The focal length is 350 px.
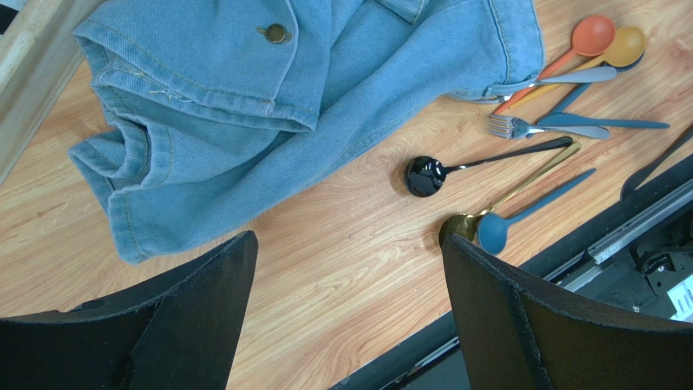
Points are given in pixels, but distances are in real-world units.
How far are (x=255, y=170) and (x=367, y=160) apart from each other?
10.6cm

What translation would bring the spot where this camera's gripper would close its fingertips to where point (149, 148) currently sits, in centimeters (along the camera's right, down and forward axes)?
(-13.3, -5.2, 8.2)

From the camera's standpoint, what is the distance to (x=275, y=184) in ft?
0.946

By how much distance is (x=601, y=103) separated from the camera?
1.305 ft

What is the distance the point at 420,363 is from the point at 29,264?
355mm

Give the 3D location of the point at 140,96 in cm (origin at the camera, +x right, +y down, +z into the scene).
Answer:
(-16.6, -8.0, 27.4)

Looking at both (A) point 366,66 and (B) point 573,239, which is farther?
(B) point 573,239

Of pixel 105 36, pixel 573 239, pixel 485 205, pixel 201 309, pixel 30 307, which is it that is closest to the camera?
pixel 201 309

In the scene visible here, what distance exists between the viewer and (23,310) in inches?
10.71

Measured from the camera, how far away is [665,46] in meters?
0.420

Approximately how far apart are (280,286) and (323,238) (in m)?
0.058

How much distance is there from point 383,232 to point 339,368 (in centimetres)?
13.4

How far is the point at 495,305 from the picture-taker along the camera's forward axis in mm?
94

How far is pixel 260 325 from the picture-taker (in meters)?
0.312

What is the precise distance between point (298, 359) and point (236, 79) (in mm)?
248

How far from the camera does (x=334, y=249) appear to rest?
32.8 cm

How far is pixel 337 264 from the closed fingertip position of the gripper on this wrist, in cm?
18.4

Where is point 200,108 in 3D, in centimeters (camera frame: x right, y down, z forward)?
(-12.0, -7.1, 27.7)

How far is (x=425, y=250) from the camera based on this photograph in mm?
348

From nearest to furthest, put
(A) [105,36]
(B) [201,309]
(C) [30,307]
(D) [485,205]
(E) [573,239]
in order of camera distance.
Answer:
1. (B) [201,309]
2. (A) [105,36]
3. (C) [30,307]
4. (D) [485,205]
5. (E) [573,239]

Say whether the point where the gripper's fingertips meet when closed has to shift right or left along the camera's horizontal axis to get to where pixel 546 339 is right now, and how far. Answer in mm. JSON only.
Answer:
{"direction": "right", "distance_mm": 40}

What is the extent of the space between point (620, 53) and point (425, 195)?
284mm

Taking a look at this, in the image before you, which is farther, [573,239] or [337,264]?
[573,239]

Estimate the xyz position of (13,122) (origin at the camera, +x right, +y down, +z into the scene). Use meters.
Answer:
(-0.242, -0.055, 0.249)

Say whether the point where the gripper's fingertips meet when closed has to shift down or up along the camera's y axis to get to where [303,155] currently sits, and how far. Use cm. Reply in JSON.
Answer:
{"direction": "up", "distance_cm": 5.4}

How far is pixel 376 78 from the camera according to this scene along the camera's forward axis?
0.963 feet

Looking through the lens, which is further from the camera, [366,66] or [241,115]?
[366,66]
